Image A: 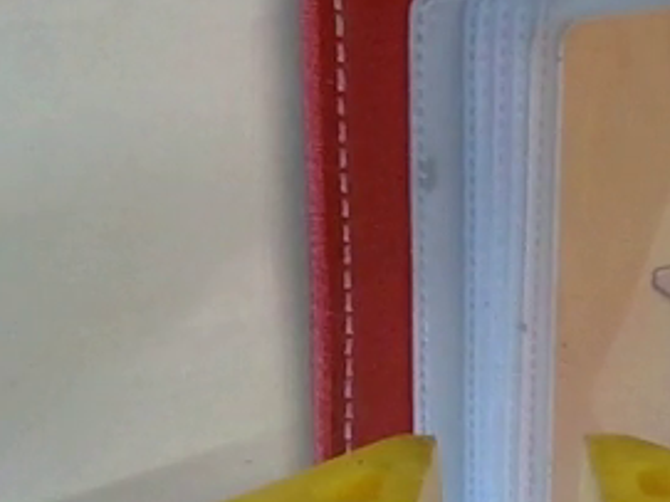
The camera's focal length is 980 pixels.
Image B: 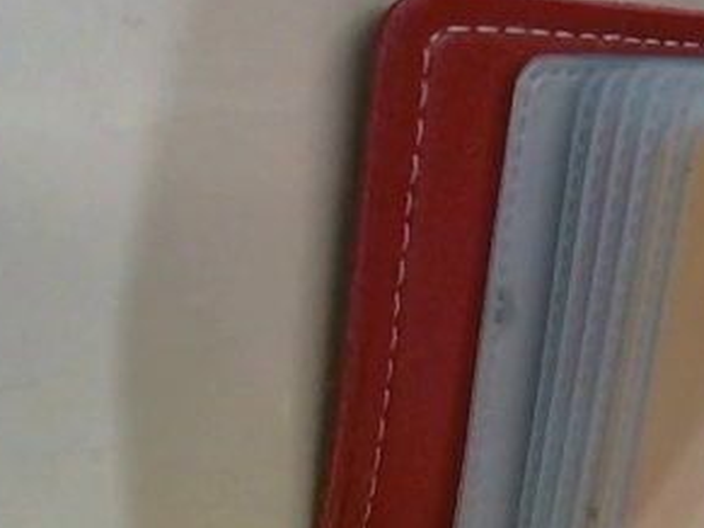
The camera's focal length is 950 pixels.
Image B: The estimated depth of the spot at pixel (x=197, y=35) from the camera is 0.069 m.
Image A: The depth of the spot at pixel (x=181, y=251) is 0.110 m.
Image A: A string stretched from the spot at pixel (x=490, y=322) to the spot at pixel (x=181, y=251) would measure 0.036 m.
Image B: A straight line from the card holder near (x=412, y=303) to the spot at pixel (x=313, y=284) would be 0.009 m long.
